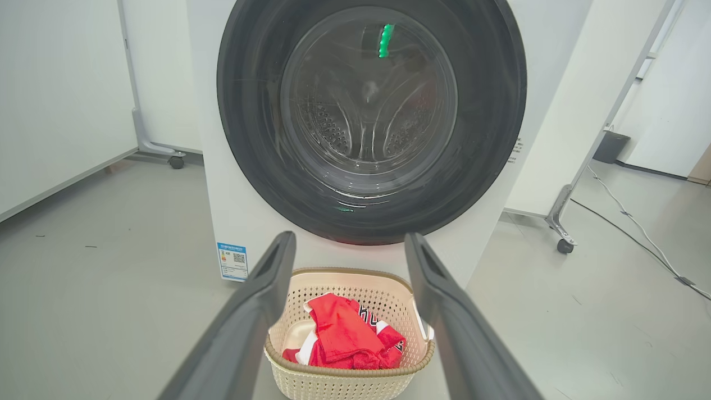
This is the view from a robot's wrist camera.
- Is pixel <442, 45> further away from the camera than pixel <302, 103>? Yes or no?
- No.
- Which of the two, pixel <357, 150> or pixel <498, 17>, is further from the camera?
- Pixel <357, 150>.
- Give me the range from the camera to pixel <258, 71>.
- Roughly 364 millimetres.
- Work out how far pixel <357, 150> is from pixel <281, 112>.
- Roughly 135 millimetres.
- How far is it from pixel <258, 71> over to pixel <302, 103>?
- Roughly 76 millimetres.
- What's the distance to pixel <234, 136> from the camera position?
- Roughly 385 millimetres.
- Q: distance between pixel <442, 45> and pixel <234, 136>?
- Roughly 303 millimetres.
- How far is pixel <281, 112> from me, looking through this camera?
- Roughly 408 millimetres.
